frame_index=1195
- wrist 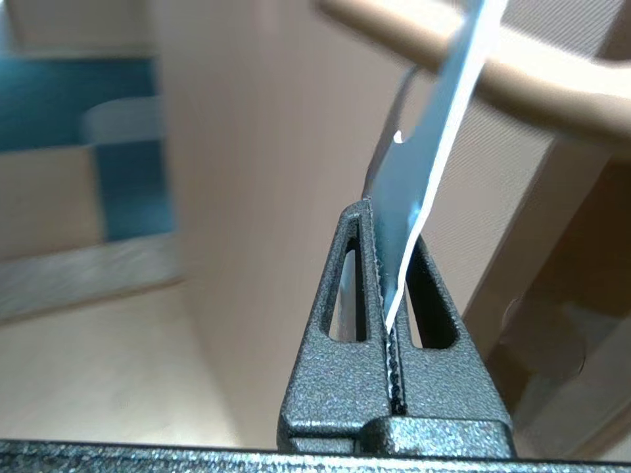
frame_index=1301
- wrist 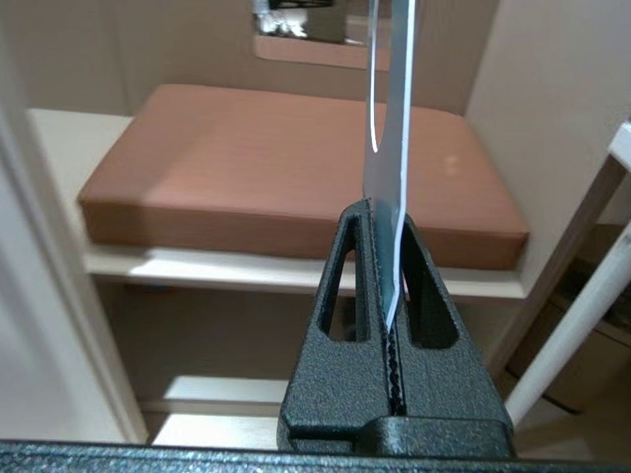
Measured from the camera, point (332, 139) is 0.806 m away.
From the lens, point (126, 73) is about 0.946 m away.
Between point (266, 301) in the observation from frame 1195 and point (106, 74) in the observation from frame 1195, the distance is 2.329 m.
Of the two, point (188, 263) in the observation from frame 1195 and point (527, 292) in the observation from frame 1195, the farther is point (188, 263) in the observation from frame 1195.
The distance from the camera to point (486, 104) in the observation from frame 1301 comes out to 0.868 m.
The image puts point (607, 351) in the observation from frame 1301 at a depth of 0.830 m.
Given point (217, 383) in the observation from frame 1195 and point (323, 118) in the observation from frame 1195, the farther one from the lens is point (217, 383) in the observation from frame 1195.
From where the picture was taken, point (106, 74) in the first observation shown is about 2.367 m away.
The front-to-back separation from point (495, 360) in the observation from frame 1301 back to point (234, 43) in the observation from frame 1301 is 0.134 m.
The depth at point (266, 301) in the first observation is 0.547 m.
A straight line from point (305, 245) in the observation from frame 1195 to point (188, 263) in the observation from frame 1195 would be 0.739 m long.
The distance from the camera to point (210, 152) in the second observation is 0.730 m.
